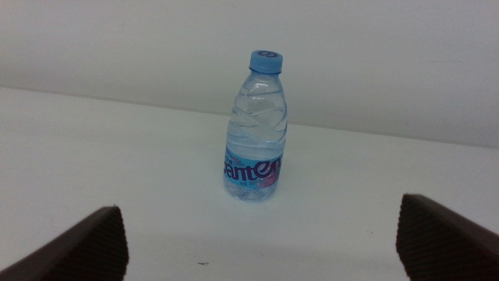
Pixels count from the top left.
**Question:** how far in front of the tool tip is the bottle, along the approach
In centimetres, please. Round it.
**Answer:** roughly 23 cm

